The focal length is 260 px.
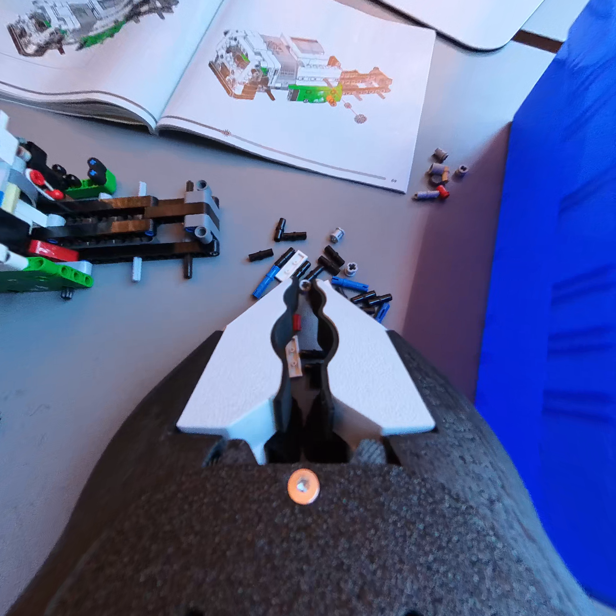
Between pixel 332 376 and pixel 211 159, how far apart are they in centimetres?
19.1

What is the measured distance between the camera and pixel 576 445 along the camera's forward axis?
0.274ft

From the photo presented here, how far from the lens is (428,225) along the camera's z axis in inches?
7.18

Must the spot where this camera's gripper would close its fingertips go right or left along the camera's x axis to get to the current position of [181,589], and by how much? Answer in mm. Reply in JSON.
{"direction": "left", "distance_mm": 18}

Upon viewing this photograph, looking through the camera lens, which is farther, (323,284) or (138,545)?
(323,284)

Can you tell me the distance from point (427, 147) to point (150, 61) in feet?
0.709

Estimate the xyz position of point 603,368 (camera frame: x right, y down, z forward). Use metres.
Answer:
(0.094, 0.019, 0.082)

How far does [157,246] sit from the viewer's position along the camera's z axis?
164mm

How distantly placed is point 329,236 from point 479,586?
0.548ft

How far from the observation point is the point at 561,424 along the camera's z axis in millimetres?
90

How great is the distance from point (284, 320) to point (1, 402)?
0.572ft

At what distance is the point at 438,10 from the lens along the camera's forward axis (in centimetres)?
23.5

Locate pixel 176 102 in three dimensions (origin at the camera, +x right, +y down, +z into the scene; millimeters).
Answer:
(-97, -151, 190)

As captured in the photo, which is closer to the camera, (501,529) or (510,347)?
(501,529)

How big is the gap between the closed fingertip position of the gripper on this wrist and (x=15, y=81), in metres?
0.280

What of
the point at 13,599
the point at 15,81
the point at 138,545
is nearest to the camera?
the point at 138,545

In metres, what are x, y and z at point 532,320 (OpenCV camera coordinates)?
(0.105, 0.006, 0.121)

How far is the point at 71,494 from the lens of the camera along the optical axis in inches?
5.27

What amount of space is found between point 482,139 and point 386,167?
8.4 cm

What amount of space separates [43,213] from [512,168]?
30.4 centimetres

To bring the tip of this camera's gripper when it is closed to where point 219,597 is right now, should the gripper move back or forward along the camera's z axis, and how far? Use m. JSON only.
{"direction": "back", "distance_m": 0.115}

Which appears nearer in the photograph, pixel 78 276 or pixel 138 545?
pixel 138 545

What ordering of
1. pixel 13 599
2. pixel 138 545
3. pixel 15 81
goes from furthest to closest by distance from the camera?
pixel 15 81 → pixel 13 599 → pixel 138 545

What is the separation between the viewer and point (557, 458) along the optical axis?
0.088 m

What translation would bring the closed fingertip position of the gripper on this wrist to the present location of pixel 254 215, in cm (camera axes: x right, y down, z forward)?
(-3.6, -5.0, 2.9)

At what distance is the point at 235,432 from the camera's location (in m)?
0.064

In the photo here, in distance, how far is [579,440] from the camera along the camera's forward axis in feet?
0.271
